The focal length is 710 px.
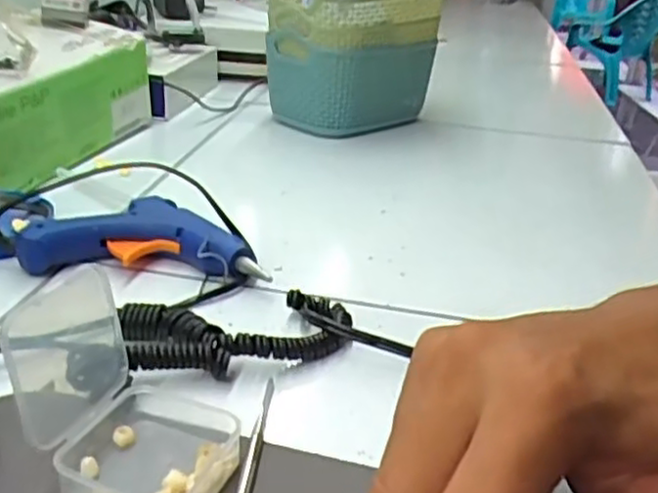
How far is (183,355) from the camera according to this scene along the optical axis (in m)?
0.322

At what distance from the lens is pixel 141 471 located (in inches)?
10.85

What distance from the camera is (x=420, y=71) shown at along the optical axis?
0.734 meters

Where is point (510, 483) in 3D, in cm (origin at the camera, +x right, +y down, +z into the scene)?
(4.5, 5.9, 17.9)

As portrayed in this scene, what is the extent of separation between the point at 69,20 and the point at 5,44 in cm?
12.6

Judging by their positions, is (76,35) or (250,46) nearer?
(76,35)

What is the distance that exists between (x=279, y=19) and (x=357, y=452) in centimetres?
48.3

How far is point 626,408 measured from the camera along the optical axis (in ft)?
0.642

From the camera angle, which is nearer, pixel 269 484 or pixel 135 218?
pixel 269 484

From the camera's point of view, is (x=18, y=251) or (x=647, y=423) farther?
(x=18, y=251)

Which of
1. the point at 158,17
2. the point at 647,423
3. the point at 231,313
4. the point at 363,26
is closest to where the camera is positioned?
the point at 647,423

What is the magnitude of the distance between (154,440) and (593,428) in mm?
174

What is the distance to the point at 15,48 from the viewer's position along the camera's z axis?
491 millimetres

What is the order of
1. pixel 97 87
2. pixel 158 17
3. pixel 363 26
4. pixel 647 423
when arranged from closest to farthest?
pixel 647 423 < pixel 97 87 < pixel 363 26 < pixel 158 17

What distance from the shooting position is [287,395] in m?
0.326

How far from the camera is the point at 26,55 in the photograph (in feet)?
1.624

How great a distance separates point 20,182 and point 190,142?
225mm

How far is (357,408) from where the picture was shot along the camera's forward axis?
0.317 meters

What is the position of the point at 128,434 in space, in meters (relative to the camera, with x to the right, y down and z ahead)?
(-0.080, 0.075, 0.283)

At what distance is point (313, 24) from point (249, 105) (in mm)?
173

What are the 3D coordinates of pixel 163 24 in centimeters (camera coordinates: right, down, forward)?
(-18.7, -25.1, 80.5)

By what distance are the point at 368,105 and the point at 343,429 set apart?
446mm

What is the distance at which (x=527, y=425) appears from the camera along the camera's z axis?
18.4 centimetres
